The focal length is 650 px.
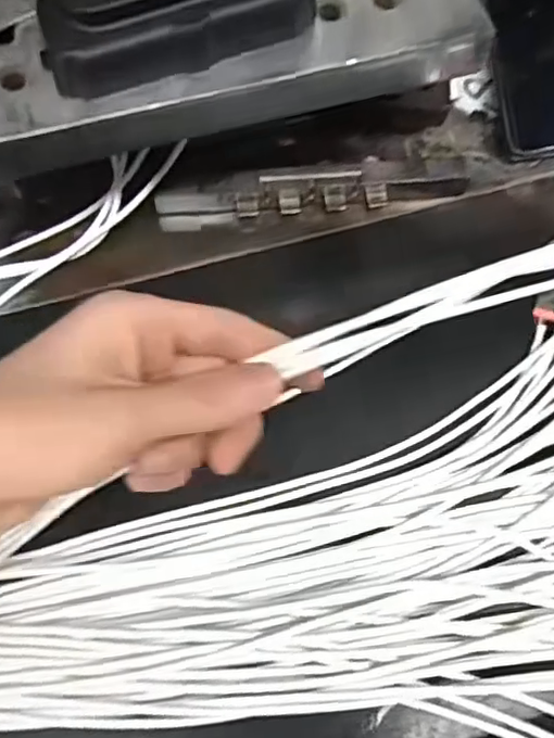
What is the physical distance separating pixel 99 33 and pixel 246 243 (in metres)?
0.157

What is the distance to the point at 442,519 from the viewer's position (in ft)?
1.011

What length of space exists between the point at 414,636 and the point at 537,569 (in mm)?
63

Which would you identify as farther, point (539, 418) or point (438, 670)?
point (539, 418)

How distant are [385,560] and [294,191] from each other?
20.3cm

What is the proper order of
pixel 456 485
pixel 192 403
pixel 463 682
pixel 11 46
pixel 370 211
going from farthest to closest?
pixel 370 211, pixel 456 485, pixel 463 682, pixel 11 46, pixel 192 403

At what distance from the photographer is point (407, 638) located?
288mm

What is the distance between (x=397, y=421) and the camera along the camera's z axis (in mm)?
379

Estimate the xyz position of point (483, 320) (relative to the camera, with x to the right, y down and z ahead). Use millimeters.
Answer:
(122, -29, 391)

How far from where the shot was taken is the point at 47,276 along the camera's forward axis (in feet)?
1.158

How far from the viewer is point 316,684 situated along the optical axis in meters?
0.282

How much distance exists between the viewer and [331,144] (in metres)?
0.396

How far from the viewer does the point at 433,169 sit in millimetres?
370

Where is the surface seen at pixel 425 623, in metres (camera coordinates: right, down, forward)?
(0.064, 0.110, 0.289)

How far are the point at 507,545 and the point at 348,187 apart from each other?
205mm

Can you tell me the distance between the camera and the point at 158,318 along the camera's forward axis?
0.237 m

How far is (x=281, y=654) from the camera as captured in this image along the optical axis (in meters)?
0.282

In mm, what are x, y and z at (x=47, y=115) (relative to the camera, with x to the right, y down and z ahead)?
(-90, -100, 249)

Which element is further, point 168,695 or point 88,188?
point 88,188

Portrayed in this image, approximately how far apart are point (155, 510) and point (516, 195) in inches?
10.72

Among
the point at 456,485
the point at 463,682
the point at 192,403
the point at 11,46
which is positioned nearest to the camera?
the point at 192,403

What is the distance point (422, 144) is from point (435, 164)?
3.4 centimetres

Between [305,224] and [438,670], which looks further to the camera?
[305,224]
